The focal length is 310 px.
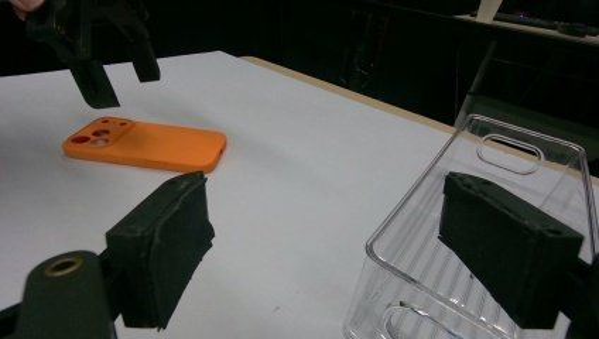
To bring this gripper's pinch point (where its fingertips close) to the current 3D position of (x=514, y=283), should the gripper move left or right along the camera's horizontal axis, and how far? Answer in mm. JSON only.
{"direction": "right", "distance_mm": 41}

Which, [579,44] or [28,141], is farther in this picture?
[579,44]

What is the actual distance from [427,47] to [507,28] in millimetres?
784

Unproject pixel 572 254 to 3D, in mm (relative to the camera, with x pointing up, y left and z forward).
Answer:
(-18, -57, 63)

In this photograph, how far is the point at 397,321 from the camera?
156 millimetres

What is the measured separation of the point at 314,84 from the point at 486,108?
4.171 ft

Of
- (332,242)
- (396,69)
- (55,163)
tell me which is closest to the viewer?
(332,242)

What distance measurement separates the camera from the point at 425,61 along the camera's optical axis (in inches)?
66.81

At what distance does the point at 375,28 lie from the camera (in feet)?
6.422

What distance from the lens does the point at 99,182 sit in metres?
0.276

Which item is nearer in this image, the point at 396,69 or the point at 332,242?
the point at 332,242

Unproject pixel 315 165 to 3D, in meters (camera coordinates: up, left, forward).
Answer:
(0.003, -0.018, 0.342)

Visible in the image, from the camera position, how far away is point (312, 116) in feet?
1.490

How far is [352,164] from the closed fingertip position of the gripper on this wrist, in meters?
0.246

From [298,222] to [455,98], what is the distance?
1776 mm

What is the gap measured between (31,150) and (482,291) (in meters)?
0.424

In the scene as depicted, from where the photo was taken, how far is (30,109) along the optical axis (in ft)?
1.219

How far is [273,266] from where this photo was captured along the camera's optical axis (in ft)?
0.733

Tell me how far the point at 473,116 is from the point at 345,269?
0.703 ft

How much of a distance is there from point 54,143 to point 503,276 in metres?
0.396

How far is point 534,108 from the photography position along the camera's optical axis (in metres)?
1.557

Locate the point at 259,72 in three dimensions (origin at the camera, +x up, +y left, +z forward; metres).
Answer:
(0.186, 0.077, 0.594)

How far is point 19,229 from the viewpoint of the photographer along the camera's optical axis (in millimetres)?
224

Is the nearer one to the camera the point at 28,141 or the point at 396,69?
the point at 28,141

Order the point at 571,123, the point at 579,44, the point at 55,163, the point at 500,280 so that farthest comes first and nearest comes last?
the point at 571,123 > the point at 579,44 > the point at 55,163 > the point at 500,280

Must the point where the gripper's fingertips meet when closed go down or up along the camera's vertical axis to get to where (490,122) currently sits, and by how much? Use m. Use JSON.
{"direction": "up", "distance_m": 0.054}

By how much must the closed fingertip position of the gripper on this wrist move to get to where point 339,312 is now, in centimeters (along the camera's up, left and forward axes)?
(-8.7, -1.8, 8.6)
